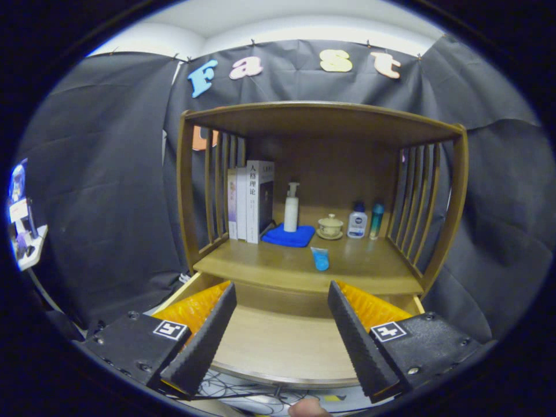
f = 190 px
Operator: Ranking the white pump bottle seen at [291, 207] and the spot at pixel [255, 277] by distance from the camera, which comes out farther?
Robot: The white pump bottle seen at [291, 207]
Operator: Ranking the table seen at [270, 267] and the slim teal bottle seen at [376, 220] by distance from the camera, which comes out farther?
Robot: The slim teal bottle
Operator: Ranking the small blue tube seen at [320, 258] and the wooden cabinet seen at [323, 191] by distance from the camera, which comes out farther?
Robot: The wooden cabinet
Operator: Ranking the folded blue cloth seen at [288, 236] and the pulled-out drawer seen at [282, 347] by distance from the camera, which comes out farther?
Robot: The folded blue cloth
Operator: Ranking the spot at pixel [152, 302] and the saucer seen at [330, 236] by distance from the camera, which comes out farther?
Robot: The spot at pixel [152, 302]
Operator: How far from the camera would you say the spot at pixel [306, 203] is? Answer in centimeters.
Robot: ~63.9 centimeters
